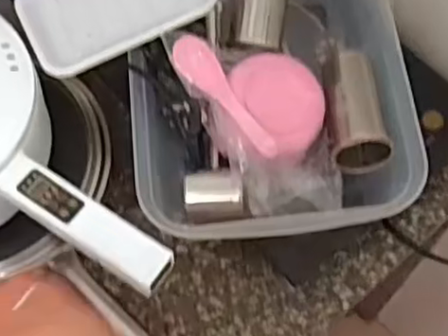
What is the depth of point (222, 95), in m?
0.621
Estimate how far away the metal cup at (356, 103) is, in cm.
66.5
